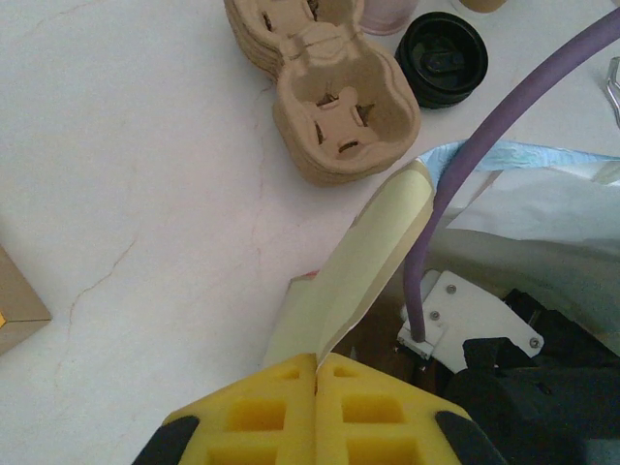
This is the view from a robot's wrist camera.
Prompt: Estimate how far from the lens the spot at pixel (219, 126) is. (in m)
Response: Depth: 0.361 m.

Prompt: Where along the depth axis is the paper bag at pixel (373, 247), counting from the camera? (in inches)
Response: Depth: 3.8 in.

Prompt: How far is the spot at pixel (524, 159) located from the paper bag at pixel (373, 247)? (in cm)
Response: It's about 7.1 cm.

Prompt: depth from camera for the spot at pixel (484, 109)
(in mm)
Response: About 418 mm from the camera.

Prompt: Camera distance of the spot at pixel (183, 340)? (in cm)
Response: Its depth is about 32.1 cm.

